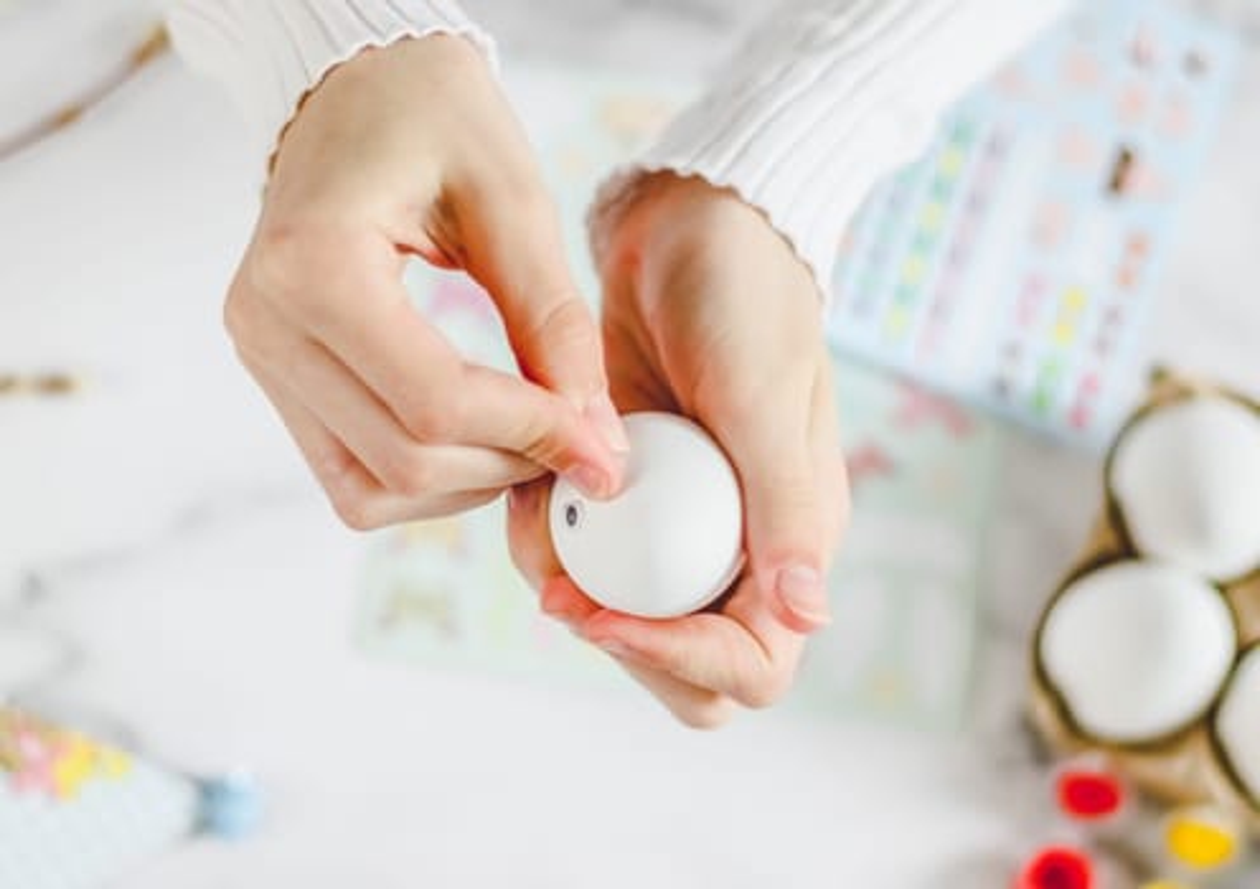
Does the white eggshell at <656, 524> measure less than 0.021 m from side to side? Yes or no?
no
